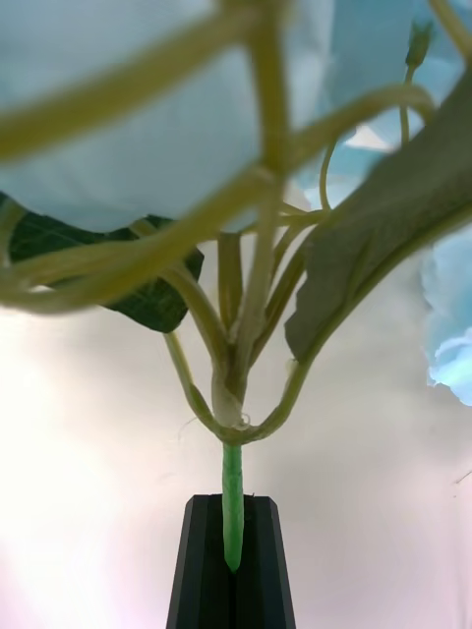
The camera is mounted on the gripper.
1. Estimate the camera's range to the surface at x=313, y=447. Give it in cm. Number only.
19.3
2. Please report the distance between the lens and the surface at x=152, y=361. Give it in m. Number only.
0.178
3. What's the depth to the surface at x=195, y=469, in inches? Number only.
7.4
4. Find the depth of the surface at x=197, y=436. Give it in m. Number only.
0.186
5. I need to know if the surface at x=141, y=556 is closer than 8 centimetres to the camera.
No.
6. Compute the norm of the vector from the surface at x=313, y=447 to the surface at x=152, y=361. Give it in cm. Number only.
9.1
